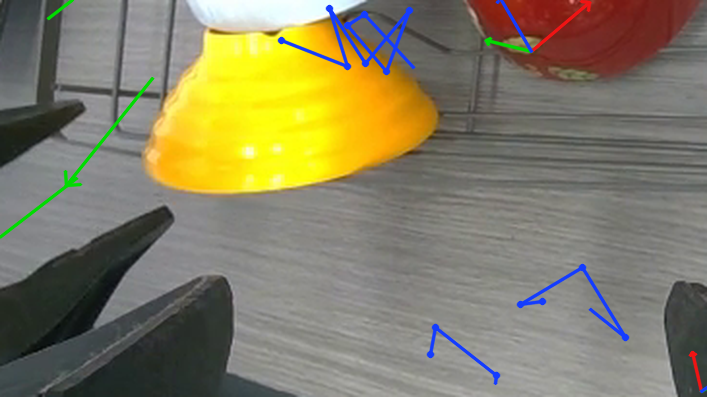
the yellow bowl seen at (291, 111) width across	60mm
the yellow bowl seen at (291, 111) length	112mm
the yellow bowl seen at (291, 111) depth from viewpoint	287mm
